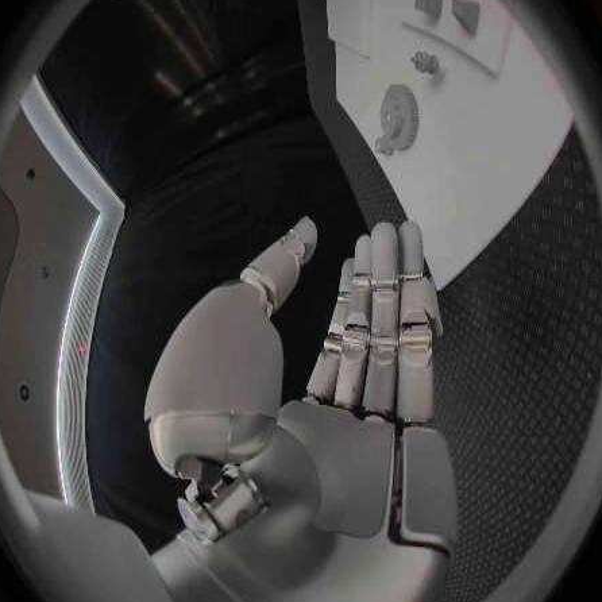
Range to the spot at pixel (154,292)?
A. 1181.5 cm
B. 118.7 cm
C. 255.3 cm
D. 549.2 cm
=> B
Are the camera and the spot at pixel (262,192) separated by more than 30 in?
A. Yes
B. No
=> A
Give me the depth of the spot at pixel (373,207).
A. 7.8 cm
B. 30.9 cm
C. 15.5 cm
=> B
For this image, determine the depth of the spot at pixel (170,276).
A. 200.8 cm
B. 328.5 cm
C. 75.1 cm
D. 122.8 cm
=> D
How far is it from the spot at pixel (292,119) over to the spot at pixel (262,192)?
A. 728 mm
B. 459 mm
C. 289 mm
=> A
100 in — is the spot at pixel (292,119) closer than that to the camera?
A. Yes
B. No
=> A
